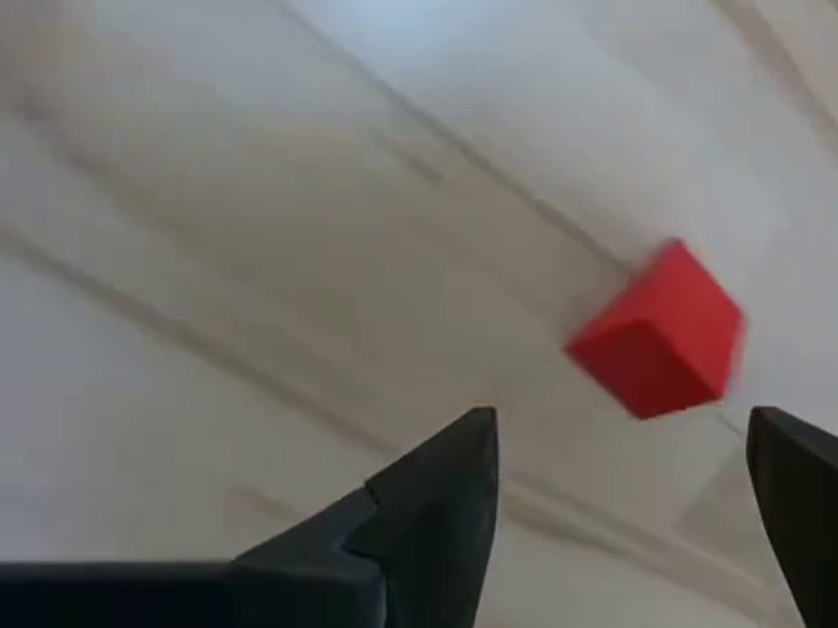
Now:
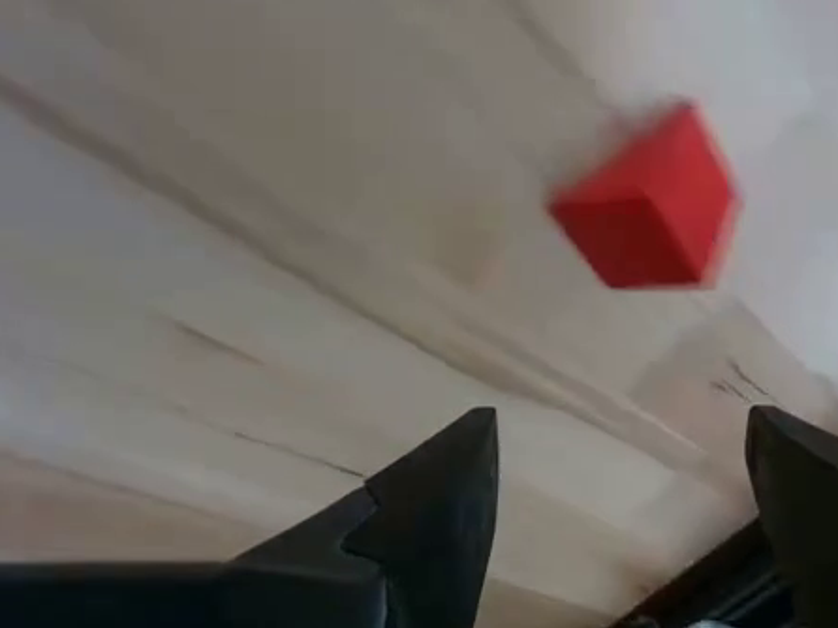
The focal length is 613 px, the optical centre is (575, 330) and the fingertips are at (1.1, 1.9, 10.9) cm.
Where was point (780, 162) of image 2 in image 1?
[777, 280]
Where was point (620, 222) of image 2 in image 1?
[630, 349]
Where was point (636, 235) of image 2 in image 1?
[647, 360]
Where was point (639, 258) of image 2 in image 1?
[656, 383]
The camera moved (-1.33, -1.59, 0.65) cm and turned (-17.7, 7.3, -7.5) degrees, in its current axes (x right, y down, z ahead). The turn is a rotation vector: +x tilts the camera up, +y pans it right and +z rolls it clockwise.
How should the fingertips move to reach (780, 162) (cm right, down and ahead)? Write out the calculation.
In image 1: (777, 280)
Lens distortion: small
Without the rotation = (777, 280) rotated by (17.7, -7.3, 7.5) degrees = (721, 107)
Disparity in x = 721 - 780 = -59 px
Pixels from centre = 721 - 575 = 146 px
Depth = (focal length * move right - pixels from centre * move ahead) / disparity = (613 * (-1.33) - 146 * 0.65) / (-59) = (-815.29 - 94.9) / (-59) = -910.19 / (-59) = 15.4 cm
Right of the camera = (x - centre x) * depth / focal length = (780 - 575) * 15.4 / 613 = 5.2 cm
Down from the camera = (y - centre y) * depth / focal length = (162 - 330) * 15.4 / 613 = -4.2 cm
From the fingertips = (right, down, depth) - fingertips = (5.2, -4.2, 15.4) - (1.1, 1.9, 10.9) = (4.1, -6.1, 4.5) cm
Is that point where the fingertips would close? no
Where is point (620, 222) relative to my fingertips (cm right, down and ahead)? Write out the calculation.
In image 1: (630, 349)
Lens distortion: small
Without the rotation = (630, 349) rotated by (17.7, -7.3, 7.5) degrees = (562, 158)
Disparity in y = 158 - 222 = -64 px
Pixels from centre = 158 - 330 = -172 px
Depth = (focal length * move down - pixels from centre * move ahead) / disparity = (613 * (-1.59) - (-172) * 0.65) / (-64) = (-974.67 - (-111.8)) / (-64) = -862.87 / (-64) = 13.5 cm
Right of the camera = (x - centre x) * depth / focal length = (620 - 575) * 13.5 / 613 = 1.0 cm
Down from the camera = (y - centre y) * depth / focal length = (222 - 330) * 13.5 / 613 = -2.4 cm
From the fingertips = (right, down, depth) - fingertips = (1.0, -2.4, 13.5) - (1.1, 1.9, 10.9) = (-0.1, -4.3, 2.6) cm
Is that point where the fingertips would close? no
